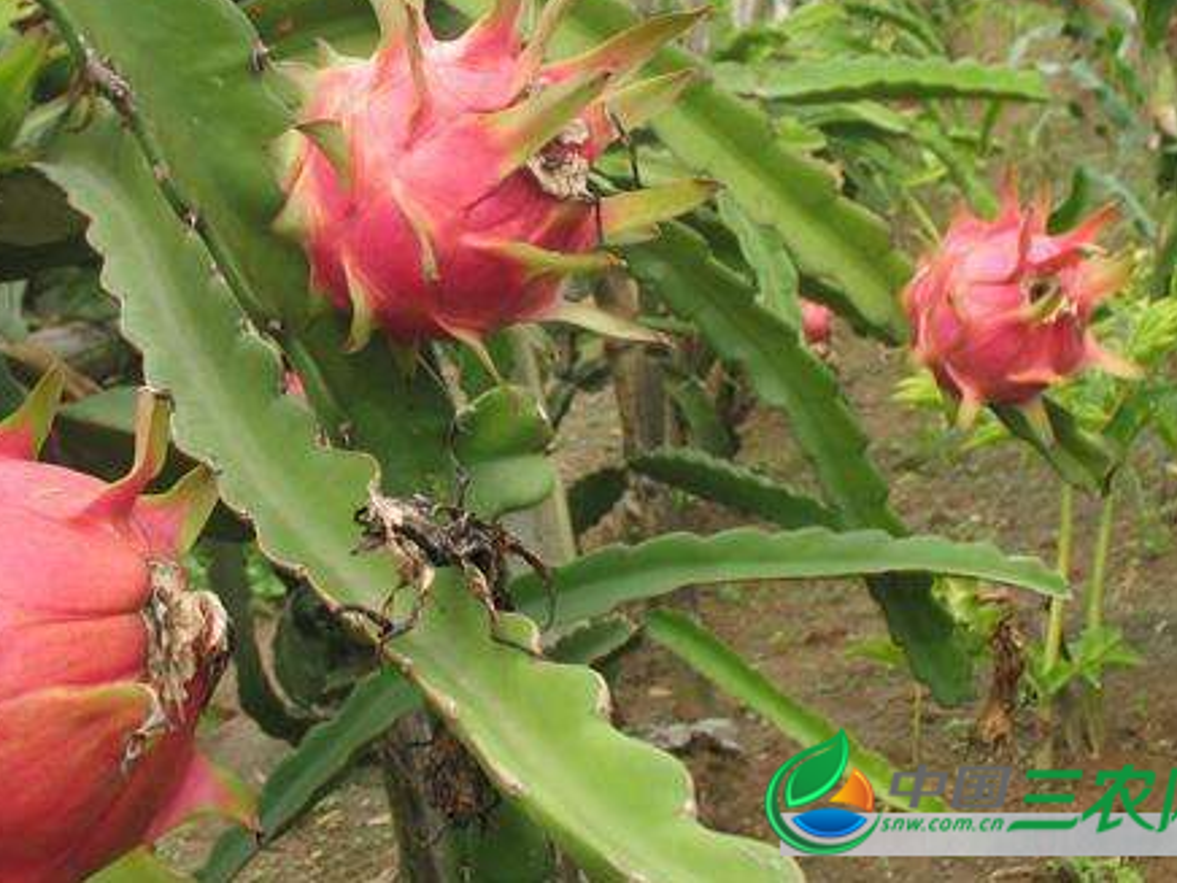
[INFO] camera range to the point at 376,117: 74.0 centimetres.
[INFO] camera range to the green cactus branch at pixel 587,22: 93.2 centimetres.
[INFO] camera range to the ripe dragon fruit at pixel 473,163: 72.7 centimetres.
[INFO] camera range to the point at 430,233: 72.4 centimetres.
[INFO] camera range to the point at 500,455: 78.8 centimetres.
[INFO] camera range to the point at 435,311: 73.6 centimetres.
